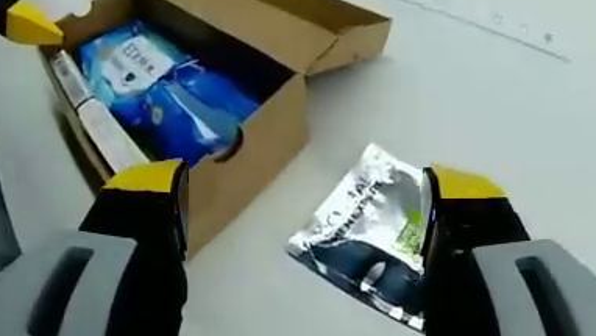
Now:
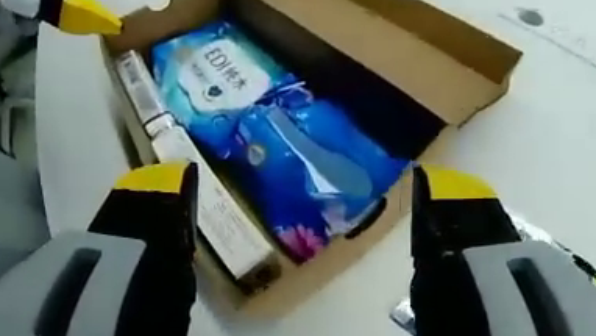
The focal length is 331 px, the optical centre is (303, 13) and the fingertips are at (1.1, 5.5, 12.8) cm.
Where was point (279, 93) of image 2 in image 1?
[176, 70]
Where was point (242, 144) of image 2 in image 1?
[147, 110]
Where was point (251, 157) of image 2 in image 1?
[154, 118]
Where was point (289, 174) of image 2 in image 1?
[180, 126]
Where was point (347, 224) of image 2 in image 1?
[217, 153]
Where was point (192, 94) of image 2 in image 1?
[113, 82]
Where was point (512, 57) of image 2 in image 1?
[374, 20]
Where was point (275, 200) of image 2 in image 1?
[171, 148]
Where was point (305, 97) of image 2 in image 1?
[198, 72]
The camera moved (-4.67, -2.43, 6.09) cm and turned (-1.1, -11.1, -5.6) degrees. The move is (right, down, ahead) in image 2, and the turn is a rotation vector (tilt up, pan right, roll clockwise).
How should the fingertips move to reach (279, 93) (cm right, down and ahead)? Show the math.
Match in image 1: (176, 70)
Lens distortion: small
With the camera's turn undone = (176, 70) rotated by (1.1, 11.1, 5.6) degrees = (241, 52)
Shift in y = 52 - 93 = -41 px
Pixels from centre = 52 - 13 = 39 px
Depth = (focal length * move down - pixels from centre * move ahead) / shift = (331 * (-2.43) - 39 * 6.09) / (-41) = (-804.33 - 237.51) / (-41) = -1041.84 / (-41) = 25.4 cm
Right of the camera: about -1.9 cm
Down from the camera: about 6.3 cm
From the fingertips = (right, down, depth) - fingertips = (-1.9, 6.3, 25.4) - (1.1, 5.5, 12.8) = (-3.0, 0.8, 12.6) cm
Between the fingers? no
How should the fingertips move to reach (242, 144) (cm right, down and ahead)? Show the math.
Match in image 1: (147, 110)
Lens distortion: significant, but it mostly cancels in the depth
With the camera's turn undone = (147, 110) rotated by (1.1, 11.1, 5.6) degrees = (213, 85)
Shift in y = 85 - 144 = -59 px
Pixels from centre = 85 - 13 = 72 px
Depth = (focal length * move down - pixels from centre * move ahead) / shift = (331 * (-2.43) - 72 * 6.09) / (-59) = (-804.33 - 438.48) / (-59) = -1242.81 / (-59) = 21.1 cm
Right of the camera: about -4.2 cm
Down from the camera: about 8.9 cm
From the fingertips = (right, down, depth) - fingertips = (-4.2, 8.9, 21.1) - (1.1, 5.5, 12.8) = (-5.3, 3.4, 8.3) cm
Between the fingers? no
